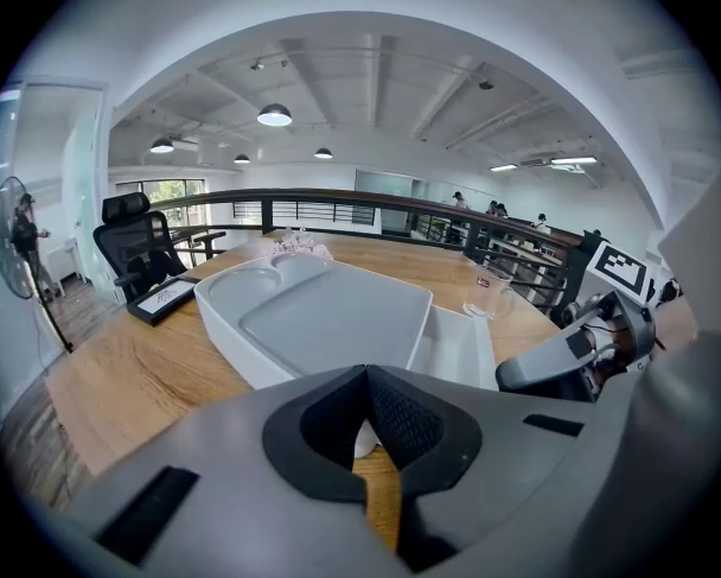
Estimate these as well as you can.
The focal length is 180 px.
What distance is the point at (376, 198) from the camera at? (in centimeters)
88.8 cm

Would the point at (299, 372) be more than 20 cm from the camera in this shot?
No

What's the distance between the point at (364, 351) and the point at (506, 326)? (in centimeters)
36.4 cm

